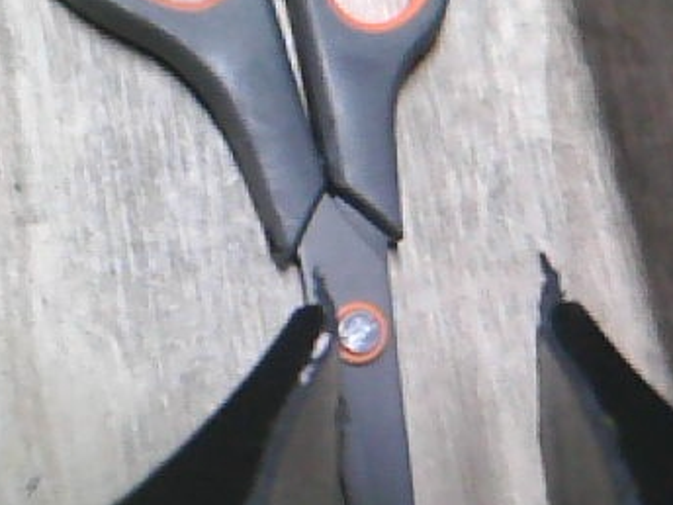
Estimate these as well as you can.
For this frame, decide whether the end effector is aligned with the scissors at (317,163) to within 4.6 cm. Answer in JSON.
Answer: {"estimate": true}
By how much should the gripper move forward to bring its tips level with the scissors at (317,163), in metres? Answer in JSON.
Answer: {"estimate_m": 0.060}
